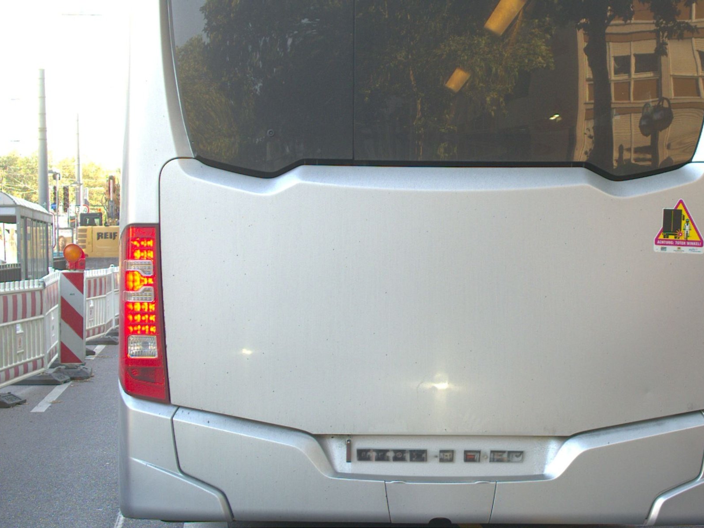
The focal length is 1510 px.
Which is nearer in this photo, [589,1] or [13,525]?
[589,1]

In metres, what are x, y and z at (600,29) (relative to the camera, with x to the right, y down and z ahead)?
(0.94, -0.88, 5.70)

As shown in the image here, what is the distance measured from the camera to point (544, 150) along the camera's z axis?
5681 millimetres

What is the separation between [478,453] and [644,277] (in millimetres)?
914

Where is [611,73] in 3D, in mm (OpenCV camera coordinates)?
(978, -714, 5681)

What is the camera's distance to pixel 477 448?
5714mm

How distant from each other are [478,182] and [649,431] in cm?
113

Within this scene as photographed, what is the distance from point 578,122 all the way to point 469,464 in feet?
4.43

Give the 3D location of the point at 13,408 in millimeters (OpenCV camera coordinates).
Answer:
(-3049, 1290, 13566)

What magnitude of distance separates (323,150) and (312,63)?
0.33 metres

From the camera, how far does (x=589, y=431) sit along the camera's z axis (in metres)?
5.72

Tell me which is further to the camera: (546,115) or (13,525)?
(13,525)

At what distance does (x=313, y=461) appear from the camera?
18.6 feet

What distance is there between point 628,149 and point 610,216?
0.86 feet

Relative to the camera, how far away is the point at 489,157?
571 cm

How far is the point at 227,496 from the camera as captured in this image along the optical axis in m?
5.71

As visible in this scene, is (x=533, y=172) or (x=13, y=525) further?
(x=13, y=525)

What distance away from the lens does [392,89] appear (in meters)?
5.68

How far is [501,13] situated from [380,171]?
75cm

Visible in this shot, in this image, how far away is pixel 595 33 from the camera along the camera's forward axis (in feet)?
19.0

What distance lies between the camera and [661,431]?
224 inches
